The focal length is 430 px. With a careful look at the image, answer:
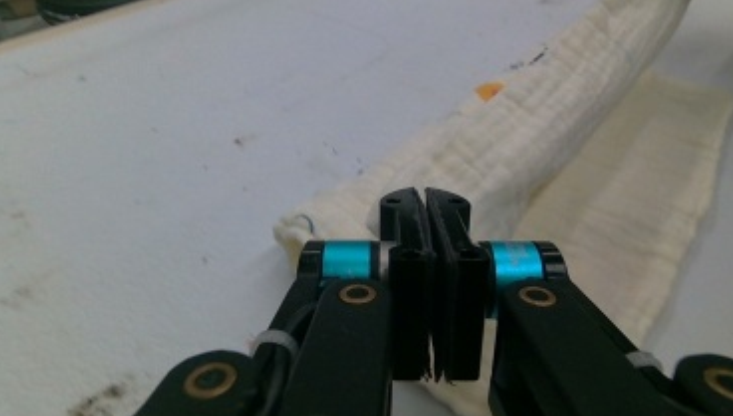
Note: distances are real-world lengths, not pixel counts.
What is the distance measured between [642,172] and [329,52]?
0.771 ft

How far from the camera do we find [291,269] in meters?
0.193

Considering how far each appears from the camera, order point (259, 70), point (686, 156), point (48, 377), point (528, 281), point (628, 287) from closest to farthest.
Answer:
1. point (528, 281)
2. point (48, 377)
3. point (628, 287)
4. point (686, 156)
5. point (259, 70)

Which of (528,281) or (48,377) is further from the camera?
(48,377)

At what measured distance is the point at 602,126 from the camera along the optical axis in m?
0.266

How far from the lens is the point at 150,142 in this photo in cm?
26.2

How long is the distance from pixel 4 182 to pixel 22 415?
5.73 inches

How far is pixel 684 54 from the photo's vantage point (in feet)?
1.089

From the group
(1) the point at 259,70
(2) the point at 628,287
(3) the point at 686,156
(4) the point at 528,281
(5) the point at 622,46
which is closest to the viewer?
(4) the point at 528,281

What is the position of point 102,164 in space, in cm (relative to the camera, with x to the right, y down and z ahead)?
(-15.0, -2.5, 24.9)

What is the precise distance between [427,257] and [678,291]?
0.159 m

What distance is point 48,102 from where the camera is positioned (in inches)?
11.71

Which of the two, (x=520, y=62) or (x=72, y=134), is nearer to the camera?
(x=72, y=134)

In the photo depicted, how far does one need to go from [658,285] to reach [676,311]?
0.013 metres

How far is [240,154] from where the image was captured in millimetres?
252

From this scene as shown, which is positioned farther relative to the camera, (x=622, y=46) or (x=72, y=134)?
(x=72, y=134)

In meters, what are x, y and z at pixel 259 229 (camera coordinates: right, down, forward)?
(-0.051, 0.011, 0.210)

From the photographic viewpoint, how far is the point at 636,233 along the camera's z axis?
20.3 cm

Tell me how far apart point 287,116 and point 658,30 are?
0.220 m

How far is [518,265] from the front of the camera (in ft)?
0.270

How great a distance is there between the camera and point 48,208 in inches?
8.83

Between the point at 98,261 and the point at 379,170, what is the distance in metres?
0.139

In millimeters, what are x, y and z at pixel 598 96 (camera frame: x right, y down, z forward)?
(112, -54, 204)
